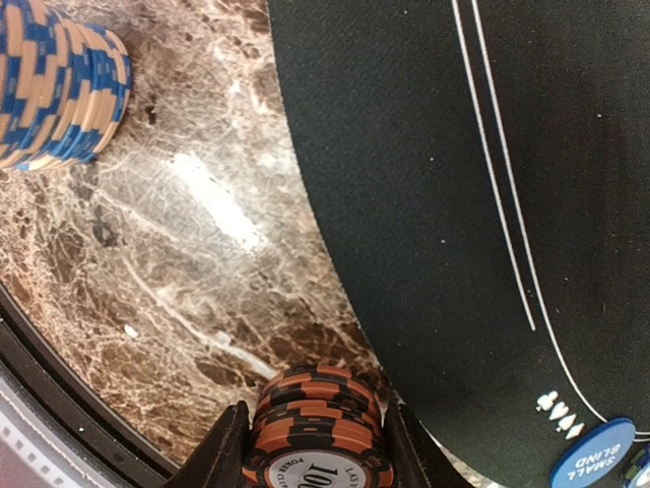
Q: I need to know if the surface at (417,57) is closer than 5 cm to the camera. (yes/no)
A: no
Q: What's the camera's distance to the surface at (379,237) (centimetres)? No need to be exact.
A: 8 cm or so.
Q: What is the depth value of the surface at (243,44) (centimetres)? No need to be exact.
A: Looks like 7 cm.
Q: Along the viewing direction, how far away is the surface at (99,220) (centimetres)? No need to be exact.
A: Estimated at 9 cm.
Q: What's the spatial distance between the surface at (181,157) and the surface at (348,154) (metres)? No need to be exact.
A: Roughly 0.04 m in a straight line.
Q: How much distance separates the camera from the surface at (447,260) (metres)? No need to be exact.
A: That's 0.08 m.
